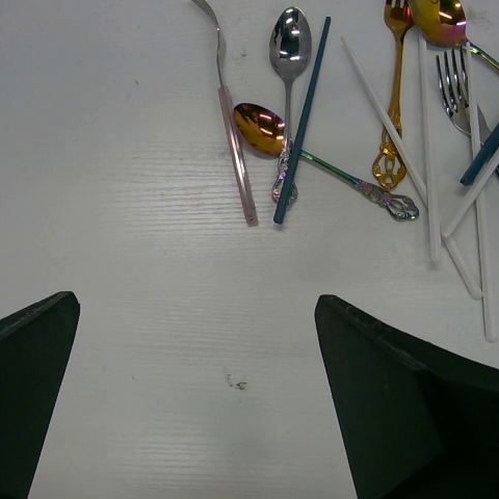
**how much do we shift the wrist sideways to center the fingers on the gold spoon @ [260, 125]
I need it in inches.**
It comes to 1.7 inches right.

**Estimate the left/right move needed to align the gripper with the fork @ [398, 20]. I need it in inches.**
Close to 6.2 inches right.

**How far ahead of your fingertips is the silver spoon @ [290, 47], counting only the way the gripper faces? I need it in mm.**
About 255 millimeters.

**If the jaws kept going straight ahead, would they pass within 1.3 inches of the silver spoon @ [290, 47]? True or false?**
false

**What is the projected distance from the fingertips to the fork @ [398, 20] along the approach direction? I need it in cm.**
Around 27.7 centimeters forward.

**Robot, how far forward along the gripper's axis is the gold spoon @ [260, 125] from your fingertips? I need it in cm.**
Looks like 19.8 centimeters.

